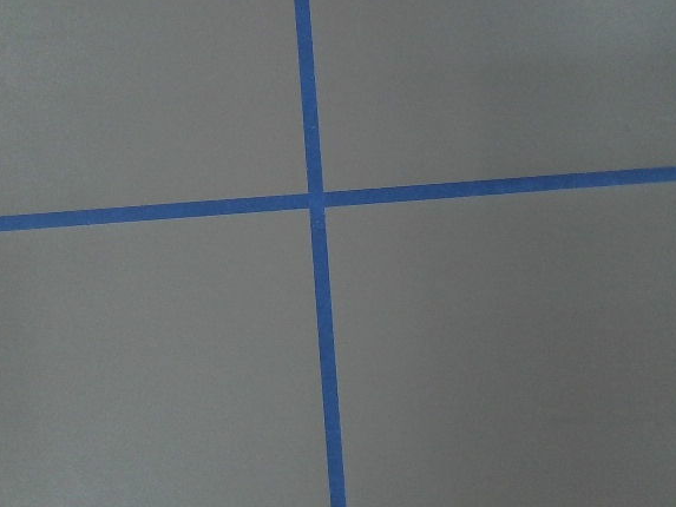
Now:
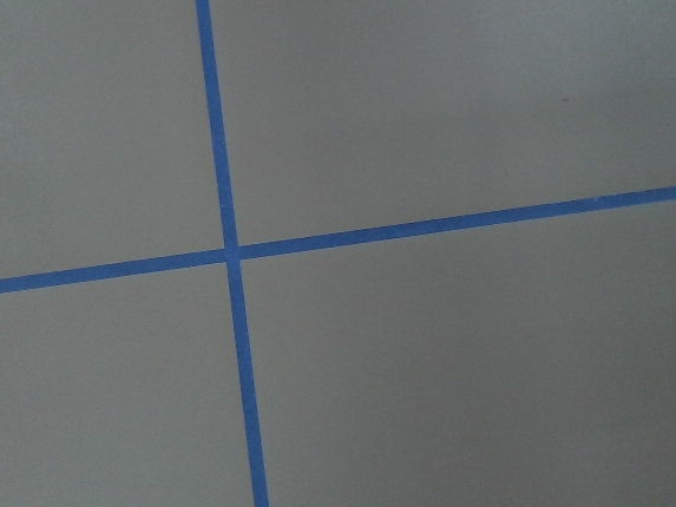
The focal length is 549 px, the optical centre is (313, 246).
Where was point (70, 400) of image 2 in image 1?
[139, 342]
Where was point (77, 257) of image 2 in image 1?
[152, 193]
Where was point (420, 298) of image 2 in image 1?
[519, 261]
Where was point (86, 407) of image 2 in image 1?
[156, 351]
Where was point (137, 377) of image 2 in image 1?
[210, 324]
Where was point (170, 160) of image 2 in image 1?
[256, 94]
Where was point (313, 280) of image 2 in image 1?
[403, 233]
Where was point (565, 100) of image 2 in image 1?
out of view
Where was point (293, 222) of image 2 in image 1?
[385, 169]
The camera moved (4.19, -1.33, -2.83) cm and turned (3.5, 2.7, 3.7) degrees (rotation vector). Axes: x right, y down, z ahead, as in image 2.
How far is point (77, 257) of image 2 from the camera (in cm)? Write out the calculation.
Match in image 1: (152, 193)
Lens distortion: small
With the camera's turn undone = (152, 193) rotated by (-3.5, -2.7, -3.7) degrees = (122, 238)
Disparity in x = 122 - 77 = 45 px
Pixels from centre = 122 - 313 = -191 px
Depth = (focal length * move right - pixels from centre * move ahead) / disparity = (549 * 4.19 - (-191) * (-2.83)) / 45 = (2300.31 - 540.53) / 45 = 1759.78 / 45 = 39.1 cm
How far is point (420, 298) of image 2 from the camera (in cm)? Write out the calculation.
Match in image 1: (519, 261)
Lens distortion: small
With the camera's turn undone = (519, 261) rotated by (-3.5, -2.7, -3.7) degrees = (492, 282)
Disparity in x = 492 - 420 = 72 px
Pixels from centre = 492 - 313 = 179 px
Depth = (focal length * move right - pixels from centre * move ahead) / disparity = (549 * 4.19 - 179 * (-2.83)) / 72 = (2300.31 - (-506.57)) / 72 = 2806.88 / 72 = 39.0 cm
